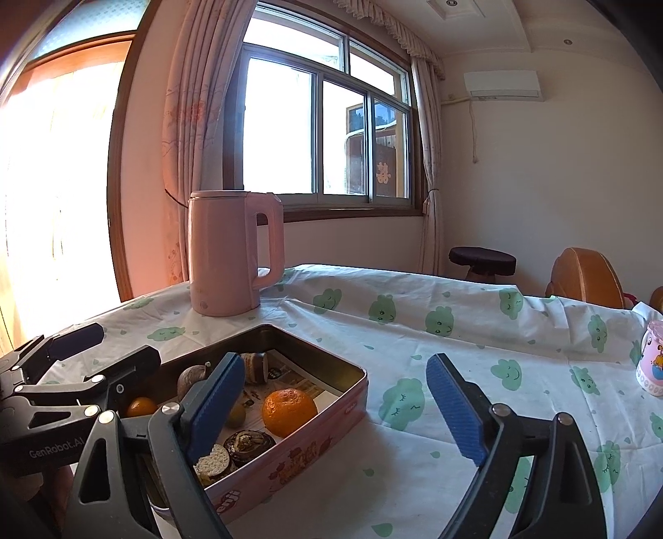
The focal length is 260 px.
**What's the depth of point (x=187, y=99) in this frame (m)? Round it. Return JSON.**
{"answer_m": 0.7}

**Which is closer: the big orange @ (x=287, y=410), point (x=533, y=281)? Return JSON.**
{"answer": "big orange @ (x=287, y=410)"}

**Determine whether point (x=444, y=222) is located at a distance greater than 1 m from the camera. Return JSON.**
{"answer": true}

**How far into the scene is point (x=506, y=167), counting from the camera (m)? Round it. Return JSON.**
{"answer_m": 1.8}

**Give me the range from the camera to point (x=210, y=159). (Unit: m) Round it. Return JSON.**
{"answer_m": 0.9}

